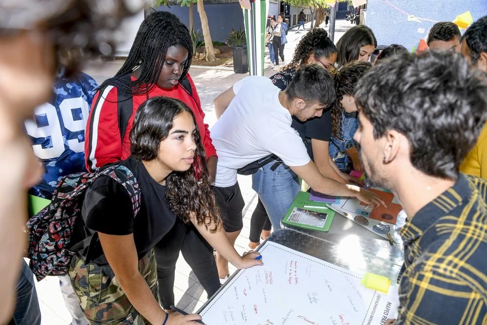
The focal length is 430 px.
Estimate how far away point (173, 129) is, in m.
1.67
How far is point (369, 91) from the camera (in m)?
1.20
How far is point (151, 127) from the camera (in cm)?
163.8
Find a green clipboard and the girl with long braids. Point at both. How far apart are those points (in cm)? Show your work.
Green clipboard: at (309, 214), depth: about 202.9 cm
Girl with long braids: at (143, 84), depth: about 192.7 cm
Difference in the image plane: about 95.7 cm
Depth difference = 202.9 - 192.7 = 10.2 cm
Total distance = sqrt(difference in the image plane^2 + depth difference^2) = sqrt(95.7^2 + 10.2^2) = 96.2 cm
